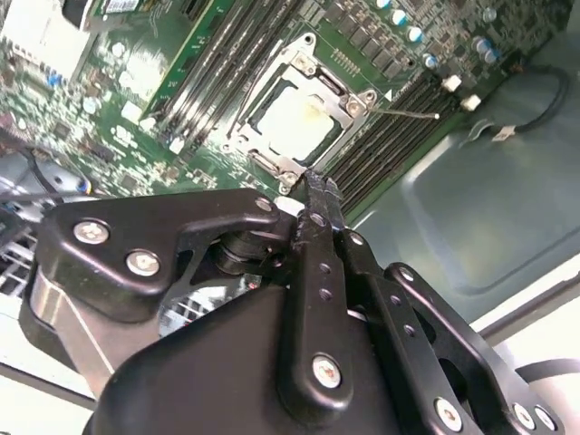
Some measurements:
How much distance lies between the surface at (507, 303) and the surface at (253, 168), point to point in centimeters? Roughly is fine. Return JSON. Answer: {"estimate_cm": 19}
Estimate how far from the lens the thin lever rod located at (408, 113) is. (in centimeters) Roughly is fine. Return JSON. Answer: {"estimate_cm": 25}
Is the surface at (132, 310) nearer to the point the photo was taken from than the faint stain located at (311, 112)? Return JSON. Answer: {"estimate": true}
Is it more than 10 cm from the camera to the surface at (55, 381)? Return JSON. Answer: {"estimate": true}
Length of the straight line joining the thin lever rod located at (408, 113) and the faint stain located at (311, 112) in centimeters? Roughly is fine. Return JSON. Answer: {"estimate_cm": 7}
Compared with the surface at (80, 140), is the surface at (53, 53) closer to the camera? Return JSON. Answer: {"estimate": true}
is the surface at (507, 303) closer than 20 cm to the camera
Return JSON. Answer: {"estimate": true}
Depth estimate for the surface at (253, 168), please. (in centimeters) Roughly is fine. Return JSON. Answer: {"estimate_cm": 28}
